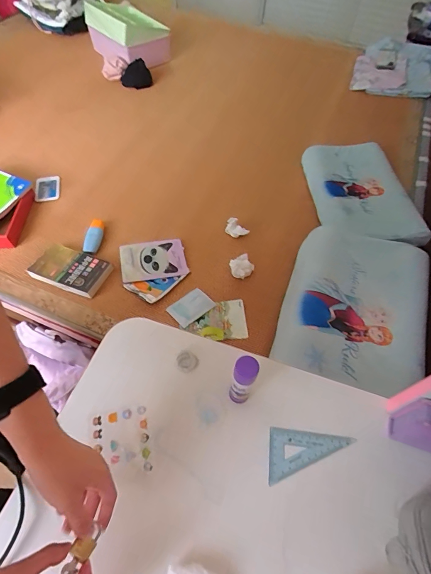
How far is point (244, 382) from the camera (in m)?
0.42
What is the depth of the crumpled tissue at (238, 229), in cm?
88.7
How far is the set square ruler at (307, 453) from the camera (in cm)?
44.8
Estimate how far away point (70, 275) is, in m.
0.78
